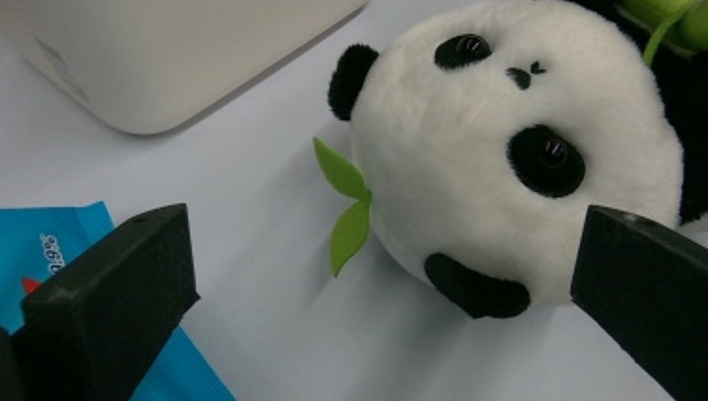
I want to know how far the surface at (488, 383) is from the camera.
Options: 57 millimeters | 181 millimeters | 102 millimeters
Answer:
181 millimeters
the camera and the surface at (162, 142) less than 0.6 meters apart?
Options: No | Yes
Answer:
Yes
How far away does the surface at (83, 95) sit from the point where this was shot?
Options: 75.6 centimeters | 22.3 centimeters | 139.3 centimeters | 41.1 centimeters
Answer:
22.3 centimeters
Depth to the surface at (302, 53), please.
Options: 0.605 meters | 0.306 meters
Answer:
0.306 meters
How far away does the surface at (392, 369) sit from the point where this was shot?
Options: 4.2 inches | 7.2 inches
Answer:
7.2 inches
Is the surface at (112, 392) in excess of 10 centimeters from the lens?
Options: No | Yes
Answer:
No
